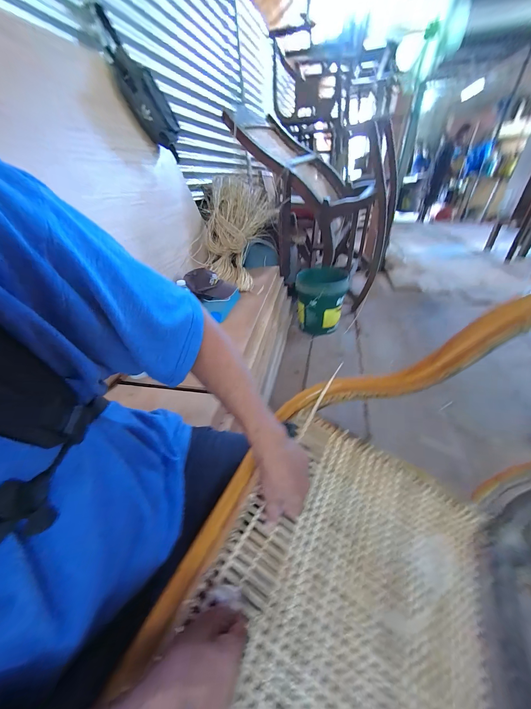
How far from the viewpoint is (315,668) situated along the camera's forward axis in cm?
27.6

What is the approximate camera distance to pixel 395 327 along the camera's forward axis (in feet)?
4.877

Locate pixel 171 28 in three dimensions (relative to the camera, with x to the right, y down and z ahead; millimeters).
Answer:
(-555, -1916, 1409)

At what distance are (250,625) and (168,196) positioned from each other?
4.950 feet

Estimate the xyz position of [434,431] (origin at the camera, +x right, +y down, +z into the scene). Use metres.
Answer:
(0.640, 0.289, 0.904)

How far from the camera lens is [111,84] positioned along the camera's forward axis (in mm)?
948

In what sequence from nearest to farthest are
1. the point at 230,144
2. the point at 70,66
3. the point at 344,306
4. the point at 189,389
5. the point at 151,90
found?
the point at 189,389 → the point at 70,66 → the point at 151,90 → the point at 344,306 → the point at 230,144

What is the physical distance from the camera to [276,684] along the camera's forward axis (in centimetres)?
26.3

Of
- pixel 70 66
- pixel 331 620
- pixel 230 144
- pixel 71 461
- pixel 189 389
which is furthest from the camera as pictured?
pixel 230 144

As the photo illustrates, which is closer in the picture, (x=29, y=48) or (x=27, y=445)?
(x=27, y=445)

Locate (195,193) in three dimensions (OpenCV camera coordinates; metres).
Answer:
(-0.497, -1.138, 1.693)

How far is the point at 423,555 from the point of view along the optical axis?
1.222 ft

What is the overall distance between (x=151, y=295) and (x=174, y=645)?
1.107 ft

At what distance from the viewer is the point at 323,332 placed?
4.817 feet

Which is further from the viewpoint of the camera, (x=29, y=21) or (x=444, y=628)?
(x=29, y=21)

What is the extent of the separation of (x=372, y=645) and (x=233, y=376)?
37.7cm

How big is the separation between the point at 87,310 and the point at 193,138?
6.844 ft

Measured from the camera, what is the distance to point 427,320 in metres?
1.420

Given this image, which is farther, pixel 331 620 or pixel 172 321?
pixel 331 620

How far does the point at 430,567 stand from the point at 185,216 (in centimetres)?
158.0

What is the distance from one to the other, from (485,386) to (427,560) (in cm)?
94.0

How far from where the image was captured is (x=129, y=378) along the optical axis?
780 millimetres

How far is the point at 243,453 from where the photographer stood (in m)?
0.438
